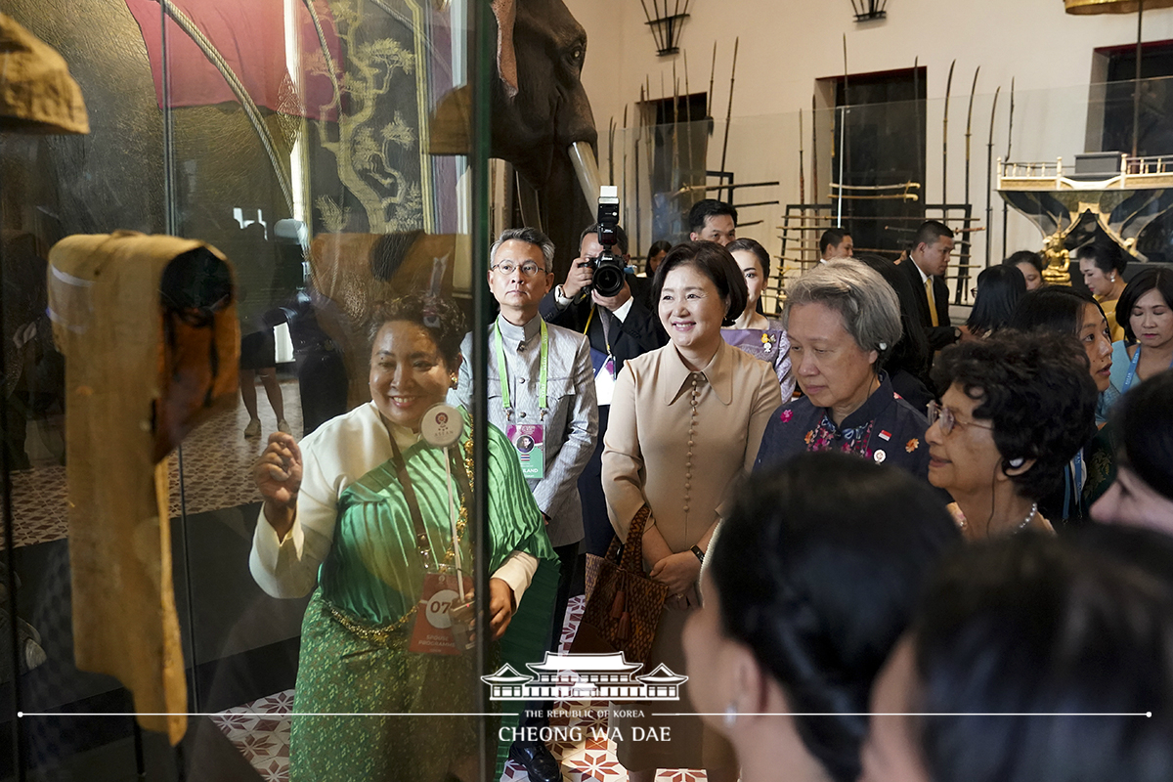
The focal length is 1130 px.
Q1. What is the true length of the woven handbag, not its size in pixels?
[A] 0.18 m
[B] 0.27 m
[C] 0.39 m
A1. [B]

